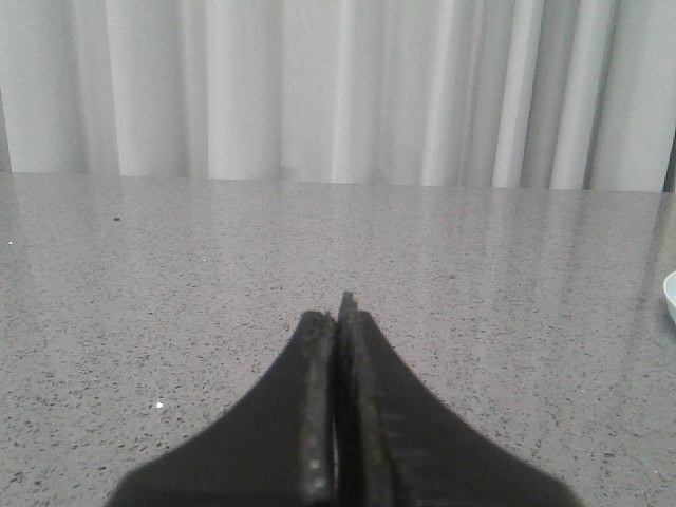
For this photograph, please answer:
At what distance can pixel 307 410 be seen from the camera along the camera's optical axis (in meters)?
0.08

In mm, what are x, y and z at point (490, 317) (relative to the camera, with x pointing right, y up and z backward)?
(106, -61, -364)

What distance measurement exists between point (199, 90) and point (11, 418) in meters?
0.56

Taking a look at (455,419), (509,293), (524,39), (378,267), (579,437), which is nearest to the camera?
(455,419)

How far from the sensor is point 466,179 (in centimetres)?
76.7

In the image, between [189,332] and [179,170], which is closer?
[189,332]

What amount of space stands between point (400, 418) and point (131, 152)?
2.462 feet

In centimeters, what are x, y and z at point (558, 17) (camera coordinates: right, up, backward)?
(29.4, 28.5, -70.1)

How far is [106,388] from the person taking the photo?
27.7 cm

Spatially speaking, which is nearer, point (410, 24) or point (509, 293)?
point (509, 293)

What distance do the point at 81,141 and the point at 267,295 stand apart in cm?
53.2

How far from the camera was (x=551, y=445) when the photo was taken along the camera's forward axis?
0.24 metres

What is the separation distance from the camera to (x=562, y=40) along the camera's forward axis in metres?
0.71

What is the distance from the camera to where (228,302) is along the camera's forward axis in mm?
376

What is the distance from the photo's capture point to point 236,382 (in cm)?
28.3

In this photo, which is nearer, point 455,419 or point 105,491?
point 455,419

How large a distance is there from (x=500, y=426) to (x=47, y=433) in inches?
8.47

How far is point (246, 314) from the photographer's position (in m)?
0.36

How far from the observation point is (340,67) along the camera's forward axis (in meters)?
0.70

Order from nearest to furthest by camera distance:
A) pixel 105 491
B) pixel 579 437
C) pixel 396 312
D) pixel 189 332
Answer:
pixel 105 491, pixel 579 437, pixel 189 332, pixel 396 312

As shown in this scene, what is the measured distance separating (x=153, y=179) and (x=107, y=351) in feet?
1.60

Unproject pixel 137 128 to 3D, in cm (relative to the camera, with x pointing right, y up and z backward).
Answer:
(-28.5, 14.4, -73.9)

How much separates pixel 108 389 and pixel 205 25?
21.77 inches
